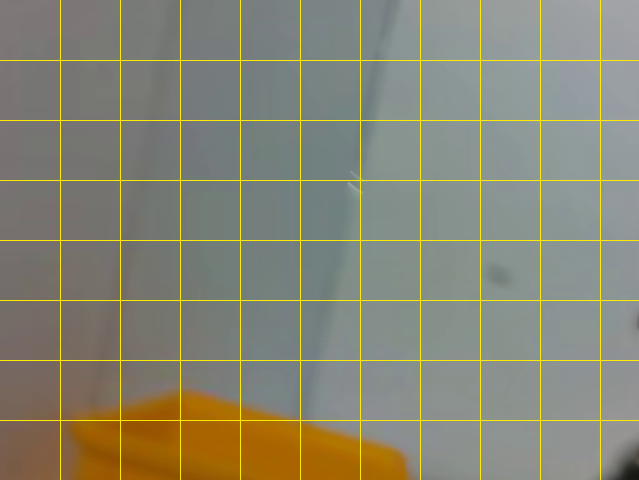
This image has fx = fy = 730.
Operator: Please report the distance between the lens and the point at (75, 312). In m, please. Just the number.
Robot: 0.526
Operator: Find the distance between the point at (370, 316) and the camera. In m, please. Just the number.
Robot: 0.907
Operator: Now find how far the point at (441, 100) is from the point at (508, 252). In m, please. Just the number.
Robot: 0.201
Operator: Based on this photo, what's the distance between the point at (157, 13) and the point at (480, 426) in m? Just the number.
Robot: 0.574
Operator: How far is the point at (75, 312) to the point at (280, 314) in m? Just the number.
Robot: 0.325
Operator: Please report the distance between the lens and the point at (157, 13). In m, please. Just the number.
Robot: 0.553
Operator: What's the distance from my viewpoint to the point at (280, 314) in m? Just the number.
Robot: 0.821
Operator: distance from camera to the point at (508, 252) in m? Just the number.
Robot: 0.850
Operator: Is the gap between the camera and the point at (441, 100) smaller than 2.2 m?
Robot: Yes
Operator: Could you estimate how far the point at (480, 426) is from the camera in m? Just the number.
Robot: 0.848
